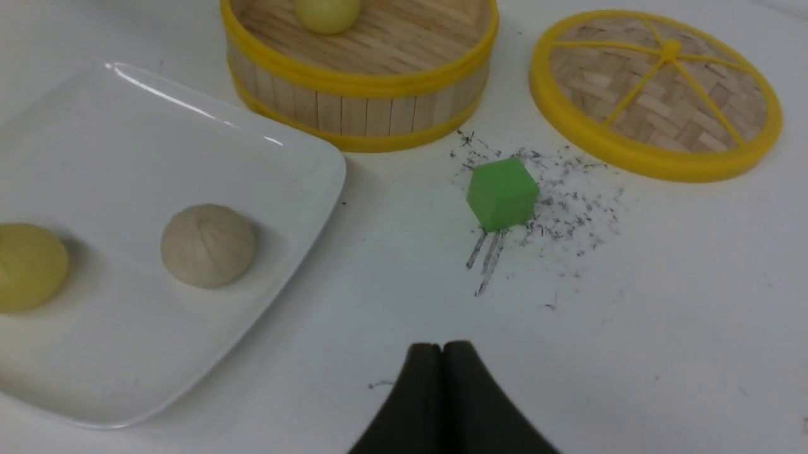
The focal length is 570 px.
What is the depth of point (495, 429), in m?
0.082
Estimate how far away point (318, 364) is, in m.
0.328
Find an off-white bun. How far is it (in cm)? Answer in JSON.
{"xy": [209, 248], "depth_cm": 32.6}
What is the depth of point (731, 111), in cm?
47.9
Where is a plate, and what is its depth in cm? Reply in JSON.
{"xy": [127, 149], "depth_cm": 41.6}
